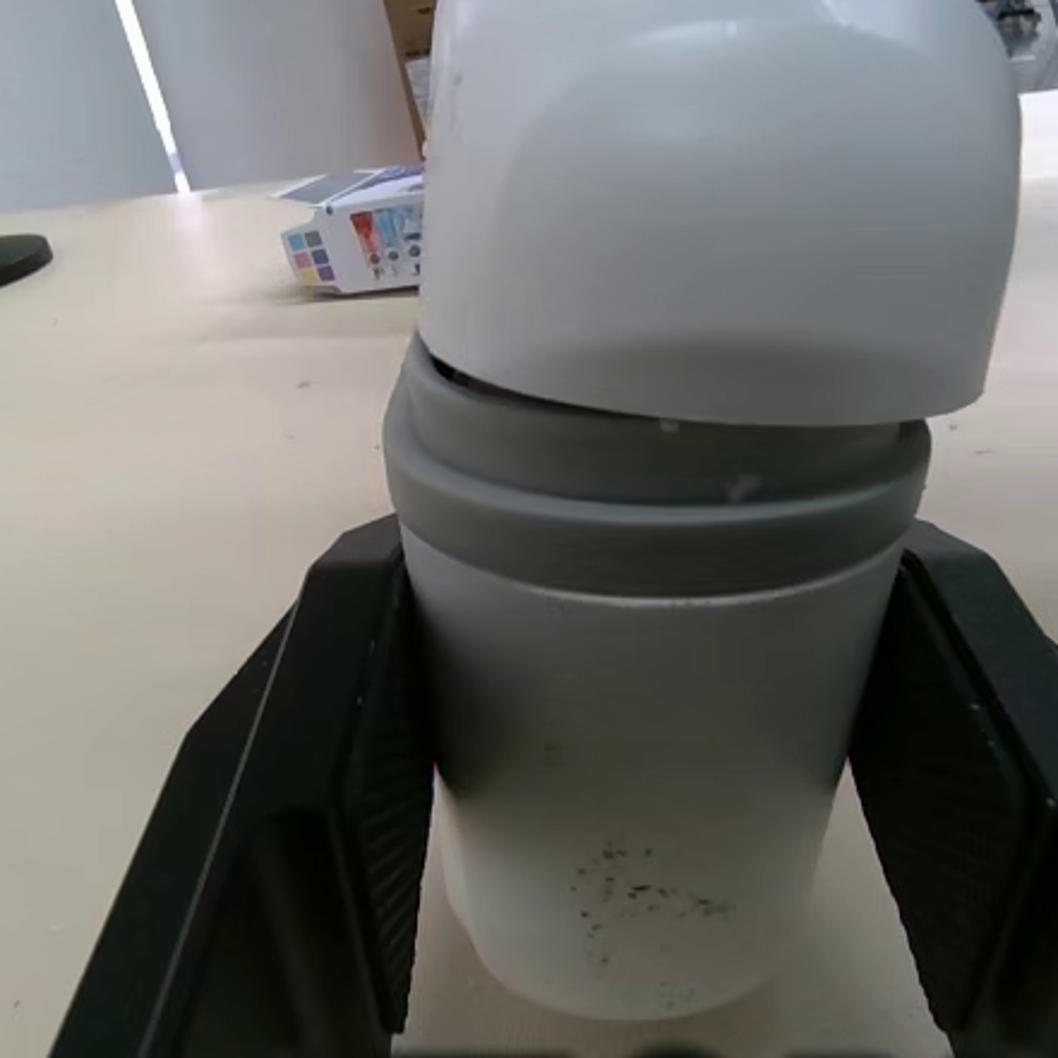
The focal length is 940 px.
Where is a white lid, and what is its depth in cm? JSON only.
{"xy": [723, 169], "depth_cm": 5.6}
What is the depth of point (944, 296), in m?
0.060
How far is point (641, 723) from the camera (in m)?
0.071
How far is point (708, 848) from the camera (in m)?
0.079
